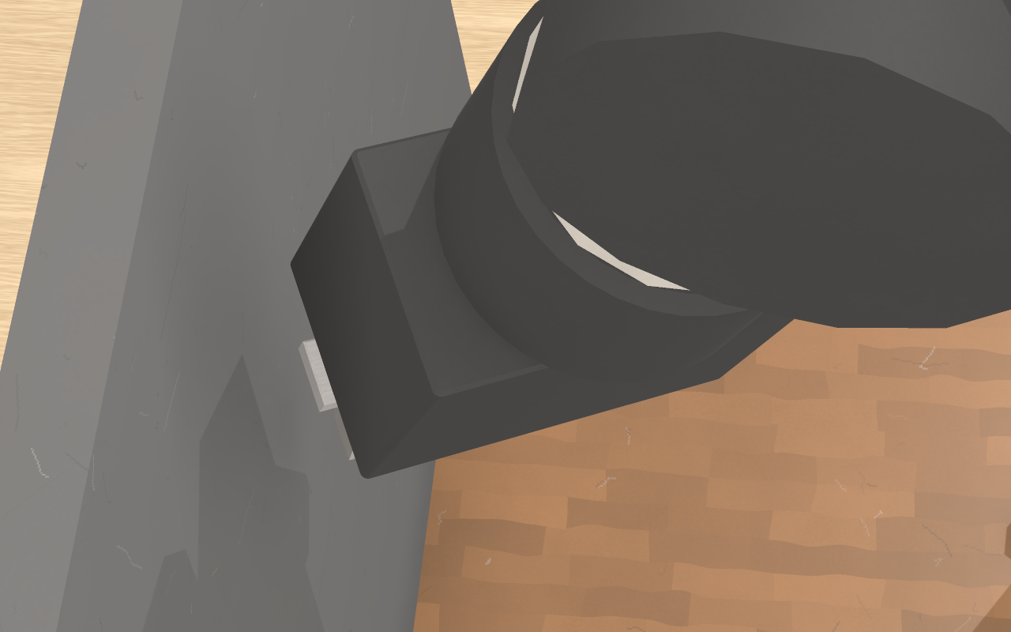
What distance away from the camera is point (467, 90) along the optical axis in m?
0.781

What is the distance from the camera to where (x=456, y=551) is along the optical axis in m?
0.745

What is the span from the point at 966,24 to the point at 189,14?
20.1 cm

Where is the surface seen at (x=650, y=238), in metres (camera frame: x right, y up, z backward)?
(0.022, 0.012, -0.333)

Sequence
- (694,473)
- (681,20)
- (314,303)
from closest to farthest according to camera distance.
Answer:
(681,20)
(314,303)
(694,473)

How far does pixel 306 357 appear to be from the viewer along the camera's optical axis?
0.475m

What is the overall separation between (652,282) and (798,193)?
0.071 metres

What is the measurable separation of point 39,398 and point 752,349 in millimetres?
156

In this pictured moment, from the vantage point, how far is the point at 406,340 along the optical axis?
0.419 metres

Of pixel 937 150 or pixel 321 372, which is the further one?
pixel 321 372

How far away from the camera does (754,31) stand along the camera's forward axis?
0.905ft

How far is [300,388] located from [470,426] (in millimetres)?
112

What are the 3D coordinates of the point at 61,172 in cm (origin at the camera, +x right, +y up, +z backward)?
(-8.3, 2.7, -42.1)

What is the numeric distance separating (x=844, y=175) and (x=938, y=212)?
0.014 meters

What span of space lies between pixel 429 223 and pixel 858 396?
0.361 m

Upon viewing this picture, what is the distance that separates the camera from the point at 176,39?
432mm

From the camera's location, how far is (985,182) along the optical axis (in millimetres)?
292

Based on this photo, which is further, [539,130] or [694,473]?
[694,473]

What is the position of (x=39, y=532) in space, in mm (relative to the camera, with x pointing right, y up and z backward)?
(-81, -38, -390)

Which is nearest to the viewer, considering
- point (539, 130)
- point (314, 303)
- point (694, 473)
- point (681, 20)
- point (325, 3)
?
point (681, 20)

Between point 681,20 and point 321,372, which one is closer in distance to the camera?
point 681,20

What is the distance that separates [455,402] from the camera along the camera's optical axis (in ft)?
1.383

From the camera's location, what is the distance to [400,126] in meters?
0.663
